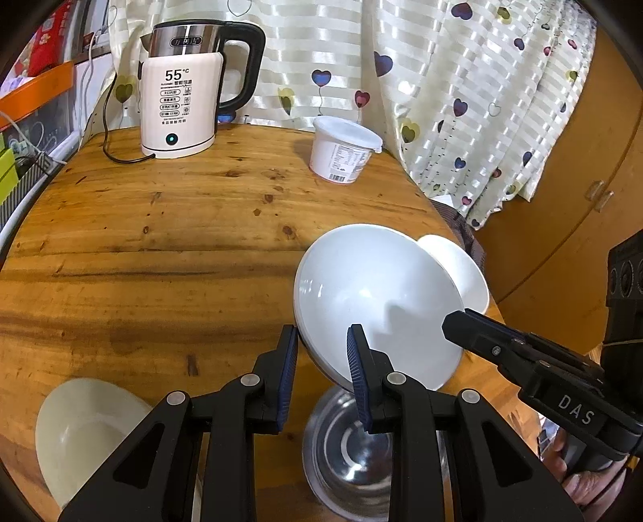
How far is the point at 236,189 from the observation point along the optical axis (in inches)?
12.48

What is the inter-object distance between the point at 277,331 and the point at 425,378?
0.439 ft

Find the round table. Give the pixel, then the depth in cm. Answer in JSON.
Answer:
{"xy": [160, 240], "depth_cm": 23.1}

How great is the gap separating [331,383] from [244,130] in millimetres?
499

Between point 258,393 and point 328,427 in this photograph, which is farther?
point 328,427

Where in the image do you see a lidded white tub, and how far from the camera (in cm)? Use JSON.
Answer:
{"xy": [342, 152], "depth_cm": 34.5}

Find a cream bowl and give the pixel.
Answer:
(80, 433)

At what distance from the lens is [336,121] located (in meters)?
0.367

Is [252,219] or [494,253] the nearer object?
[252,219]

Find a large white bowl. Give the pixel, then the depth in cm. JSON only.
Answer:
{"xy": [373, 292], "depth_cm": 17.2}

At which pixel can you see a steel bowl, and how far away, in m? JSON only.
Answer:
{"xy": [349, 449], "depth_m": 0.160}

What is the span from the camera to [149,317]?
7.09 inches

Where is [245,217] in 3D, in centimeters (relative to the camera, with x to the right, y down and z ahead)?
(-9.1, -6.3, 28.8)

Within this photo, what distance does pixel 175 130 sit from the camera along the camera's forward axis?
0.293 metres

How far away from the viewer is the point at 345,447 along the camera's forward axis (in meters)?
0.160

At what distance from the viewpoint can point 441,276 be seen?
0.158m

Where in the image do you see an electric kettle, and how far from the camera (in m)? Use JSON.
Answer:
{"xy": [181, 100], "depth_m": 0.259}

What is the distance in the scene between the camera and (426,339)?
0.493ft

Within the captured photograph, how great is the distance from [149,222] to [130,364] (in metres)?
0.168

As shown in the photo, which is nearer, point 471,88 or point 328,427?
point 328,427

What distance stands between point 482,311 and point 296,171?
0.343 meters

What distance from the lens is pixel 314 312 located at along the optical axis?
137 millimetres

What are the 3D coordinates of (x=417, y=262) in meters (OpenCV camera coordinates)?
(0.070, -0.005, 0.166)
